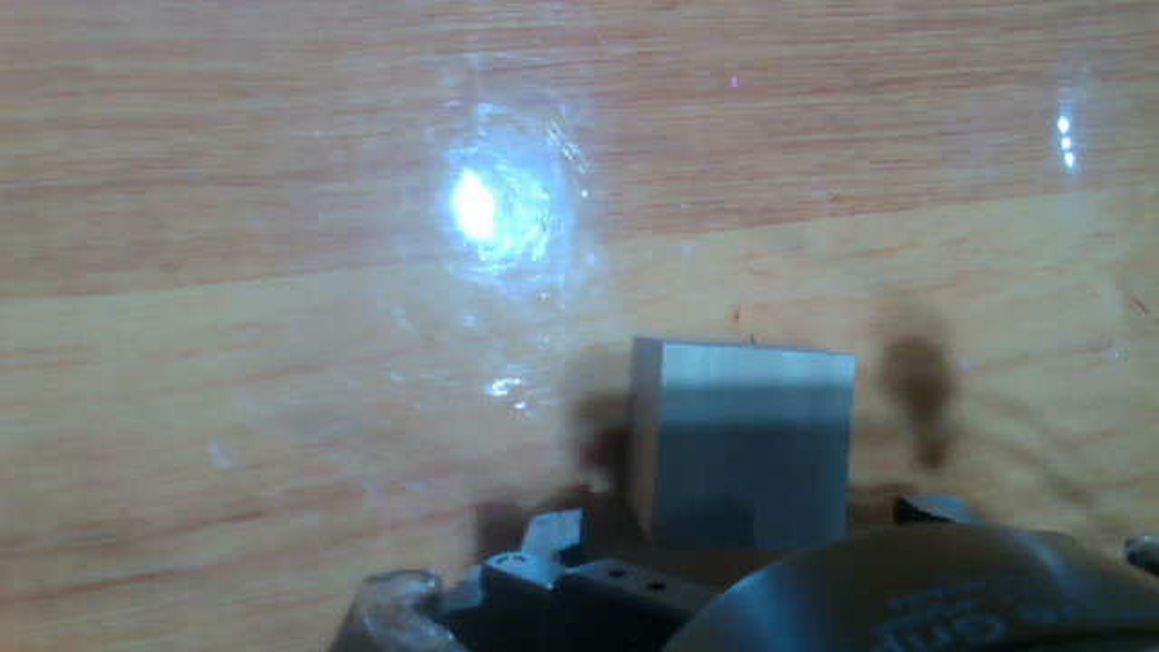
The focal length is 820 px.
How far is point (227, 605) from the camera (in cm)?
29.3
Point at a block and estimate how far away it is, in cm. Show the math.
Position in the image: (743, 406)
Opposite edges: (732, 548), (744, 344)
Span in pixels = √((744 - 732)² + (548 - 344)²) = 204 px
Actual span ≈ 6.1 cm
Depth = focal length · actual span / span in pixels = 820 · 6.1 / 204 = 24.5 cm
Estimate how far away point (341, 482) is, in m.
0.29
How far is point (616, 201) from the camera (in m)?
0.30
